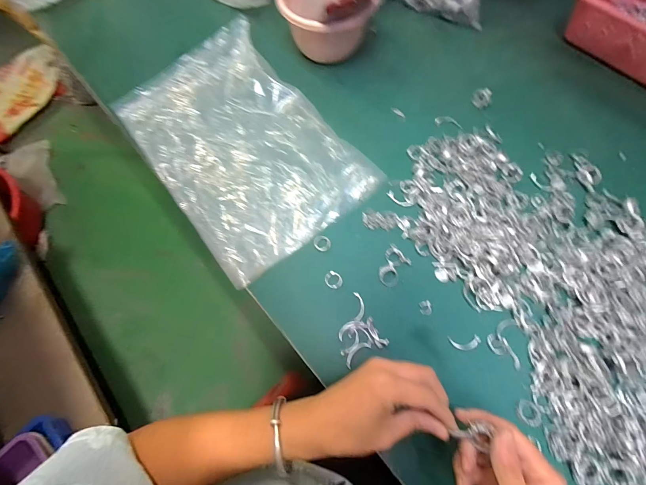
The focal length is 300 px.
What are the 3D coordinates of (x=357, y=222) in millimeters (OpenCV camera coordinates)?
(46, -28, 409)

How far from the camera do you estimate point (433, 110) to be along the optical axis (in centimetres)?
46.6

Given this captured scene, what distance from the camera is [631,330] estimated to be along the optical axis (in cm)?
34.8

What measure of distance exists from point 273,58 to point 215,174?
0.777 feet

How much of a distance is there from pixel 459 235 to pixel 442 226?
0.03 metres

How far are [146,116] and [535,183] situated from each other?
58.5cm

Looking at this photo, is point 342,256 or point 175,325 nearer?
point 342,256

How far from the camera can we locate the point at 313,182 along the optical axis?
427 mm

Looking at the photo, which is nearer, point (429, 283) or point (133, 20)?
point (429, 283)

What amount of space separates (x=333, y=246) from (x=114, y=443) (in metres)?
0.30

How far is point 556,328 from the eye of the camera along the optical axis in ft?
1.15

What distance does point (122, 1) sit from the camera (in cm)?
58.6

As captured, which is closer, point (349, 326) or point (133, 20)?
point (349, 326)

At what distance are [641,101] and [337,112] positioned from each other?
0.46 metres

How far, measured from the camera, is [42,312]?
2.890ft

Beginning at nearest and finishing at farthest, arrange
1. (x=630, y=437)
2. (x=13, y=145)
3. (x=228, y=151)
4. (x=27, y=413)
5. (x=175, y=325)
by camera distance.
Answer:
(x=630, y=437)
(x=228, y=151)
(x=27, y=413)
(x=175, y=325)
(x=13, y=145)

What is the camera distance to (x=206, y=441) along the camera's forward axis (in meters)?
0.27

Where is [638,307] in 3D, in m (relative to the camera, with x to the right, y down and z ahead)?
(0.365, 0.075, 0.349)

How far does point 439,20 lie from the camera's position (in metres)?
0.53

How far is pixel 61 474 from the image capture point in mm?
224

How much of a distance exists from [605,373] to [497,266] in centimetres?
15.5

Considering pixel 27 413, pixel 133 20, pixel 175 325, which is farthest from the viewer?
pixel 175 325

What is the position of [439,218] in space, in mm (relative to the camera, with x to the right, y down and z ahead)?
(154, -32, 400)
